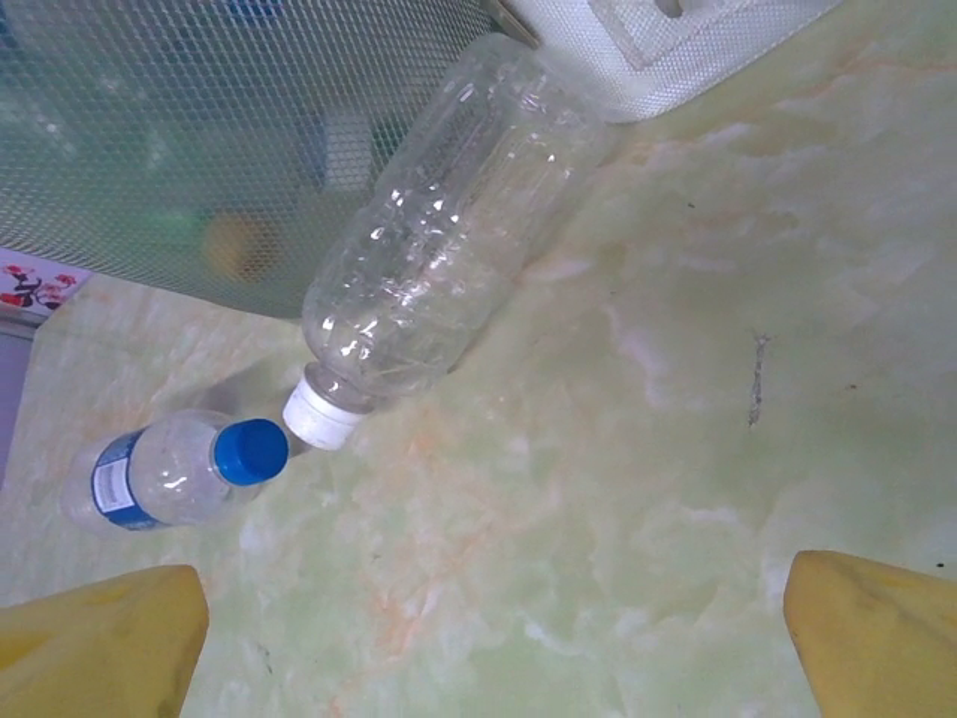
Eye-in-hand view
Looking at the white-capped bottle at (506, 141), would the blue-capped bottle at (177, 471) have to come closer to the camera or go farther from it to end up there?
closer
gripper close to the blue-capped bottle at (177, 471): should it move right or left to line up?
left
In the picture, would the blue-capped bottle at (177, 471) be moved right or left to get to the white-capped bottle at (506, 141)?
right
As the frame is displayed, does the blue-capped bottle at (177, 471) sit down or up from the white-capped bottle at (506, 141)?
down
